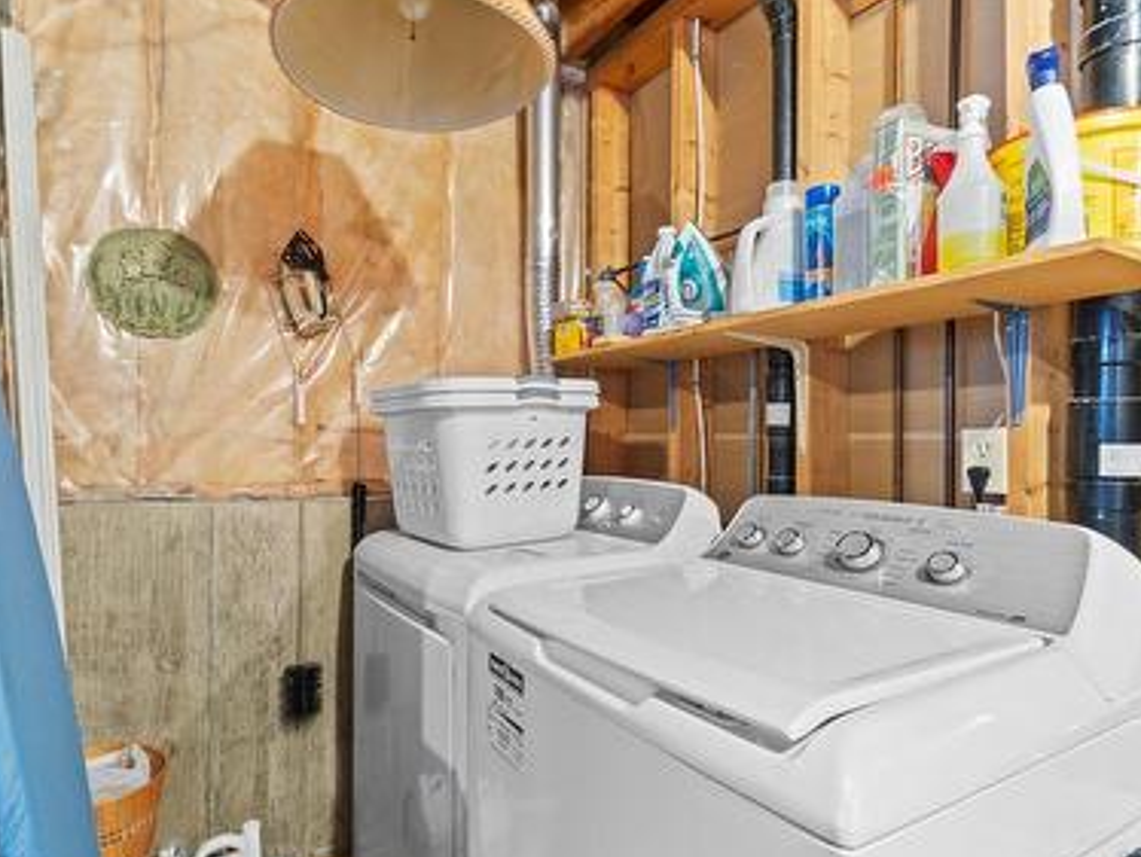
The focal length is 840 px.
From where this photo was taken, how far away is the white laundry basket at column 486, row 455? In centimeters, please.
The white laundry basket at column 486, row 455 sits about 167.5 centimeters away.
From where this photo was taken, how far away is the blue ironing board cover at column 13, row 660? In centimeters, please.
The blue ironing board cover at column 13, row 660 sits about 114.6 centimeters away.
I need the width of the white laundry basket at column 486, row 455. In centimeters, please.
Best guess: 39.7 centimeters.
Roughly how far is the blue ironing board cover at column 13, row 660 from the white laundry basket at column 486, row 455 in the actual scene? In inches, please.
Roughly 34.4 inches in a straight line.
